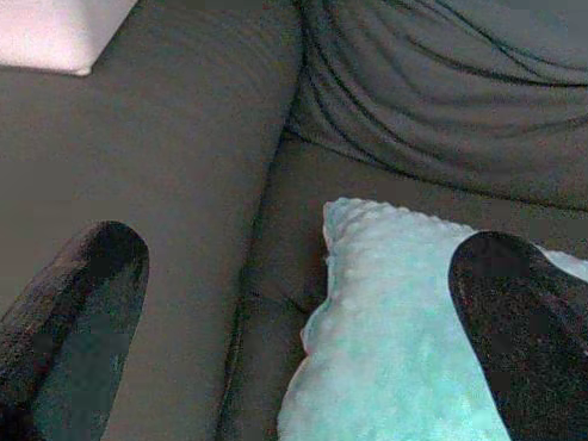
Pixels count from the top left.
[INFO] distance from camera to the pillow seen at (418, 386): 11 inches
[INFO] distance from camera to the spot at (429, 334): 12 inches
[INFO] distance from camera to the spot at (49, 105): 12 inches
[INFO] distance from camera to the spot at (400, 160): 23 inches
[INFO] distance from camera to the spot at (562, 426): 3 inches
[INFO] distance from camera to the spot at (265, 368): 14 inches
